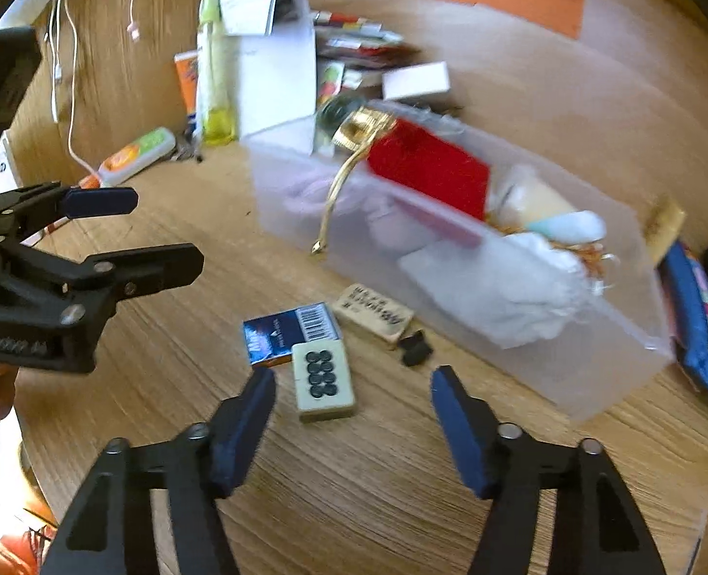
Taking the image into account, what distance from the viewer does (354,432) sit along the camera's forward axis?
12.4cm

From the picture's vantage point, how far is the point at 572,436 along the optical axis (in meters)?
0.121

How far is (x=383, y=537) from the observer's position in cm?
9.1

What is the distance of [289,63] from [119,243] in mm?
243

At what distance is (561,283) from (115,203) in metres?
0.245

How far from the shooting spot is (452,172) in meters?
0.148

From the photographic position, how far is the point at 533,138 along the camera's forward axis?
0.271 metres

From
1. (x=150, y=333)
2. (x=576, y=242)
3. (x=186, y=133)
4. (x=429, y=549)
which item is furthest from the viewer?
(x=186, y=133)

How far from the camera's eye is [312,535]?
0.295ft

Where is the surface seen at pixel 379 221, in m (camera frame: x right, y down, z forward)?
(0.012, -0.031, 0.139)

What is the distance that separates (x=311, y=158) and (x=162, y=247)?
8.3cm

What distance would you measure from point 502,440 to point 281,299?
0.138m

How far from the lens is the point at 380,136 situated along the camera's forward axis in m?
0.132

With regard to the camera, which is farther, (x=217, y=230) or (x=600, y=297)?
(x=217, y=230)

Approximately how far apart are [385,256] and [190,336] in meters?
0.116

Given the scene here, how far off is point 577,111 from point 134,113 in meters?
0.544

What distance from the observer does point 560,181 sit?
18.9cm

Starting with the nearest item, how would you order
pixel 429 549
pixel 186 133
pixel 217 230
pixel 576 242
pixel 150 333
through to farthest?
pixel 429 549, pixel 576 242, pixel 150 333, pixel 217 230, pixel 186 133

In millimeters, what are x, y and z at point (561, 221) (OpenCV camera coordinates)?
(107, -35, 126)

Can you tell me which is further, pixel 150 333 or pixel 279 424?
pixel 150 333

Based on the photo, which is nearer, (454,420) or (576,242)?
(454,420)

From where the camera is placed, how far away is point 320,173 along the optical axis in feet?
0.461

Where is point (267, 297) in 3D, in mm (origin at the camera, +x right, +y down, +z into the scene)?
(-51, 6, 173)
